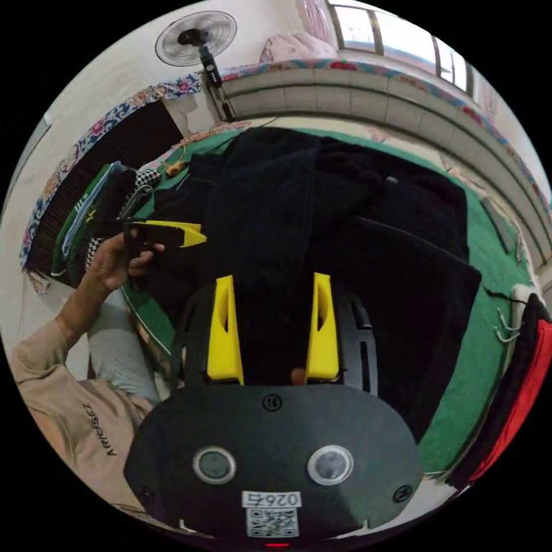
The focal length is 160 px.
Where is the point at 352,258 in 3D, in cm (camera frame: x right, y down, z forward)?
(13.4, -3.9, 26.8)

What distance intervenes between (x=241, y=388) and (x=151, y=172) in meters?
0.98

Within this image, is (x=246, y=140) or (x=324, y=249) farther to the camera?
(x=246, y=140)

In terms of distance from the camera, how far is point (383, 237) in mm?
267

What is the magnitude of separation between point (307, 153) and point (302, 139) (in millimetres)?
78

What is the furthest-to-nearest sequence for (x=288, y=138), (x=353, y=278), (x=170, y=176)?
(x=170, y=176)
(x=288, y=138)
(x=353, y=278)

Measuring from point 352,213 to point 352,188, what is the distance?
2.90 inches

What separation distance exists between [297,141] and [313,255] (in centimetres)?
35.4

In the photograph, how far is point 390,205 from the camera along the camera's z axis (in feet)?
0.93

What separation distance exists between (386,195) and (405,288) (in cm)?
21.7

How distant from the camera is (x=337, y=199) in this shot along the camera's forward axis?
0.30 meters

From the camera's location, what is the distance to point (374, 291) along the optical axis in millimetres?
243

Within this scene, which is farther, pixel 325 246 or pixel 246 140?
pixel 246 140

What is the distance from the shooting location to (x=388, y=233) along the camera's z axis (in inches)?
10.52

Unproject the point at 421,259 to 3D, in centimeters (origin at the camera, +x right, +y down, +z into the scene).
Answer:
(27.8, -4.0, 23.5)

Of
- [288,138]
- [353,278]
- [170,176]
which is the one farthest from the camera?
[170,176]

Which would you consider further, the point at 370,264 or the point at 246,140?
the point at 246,140

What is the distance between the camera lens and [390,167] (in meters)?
0.31

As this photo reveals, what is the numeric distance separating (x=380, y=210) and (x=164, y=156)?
138.5 cm

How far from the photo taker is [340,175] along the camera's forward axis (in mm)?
324

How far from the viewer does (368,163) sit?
0.32 metres

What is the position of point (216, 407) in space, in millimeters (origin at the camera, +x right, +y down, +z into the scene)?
(-21, 43, 43)

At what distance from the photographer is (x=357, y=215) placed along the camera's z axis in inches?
11.50
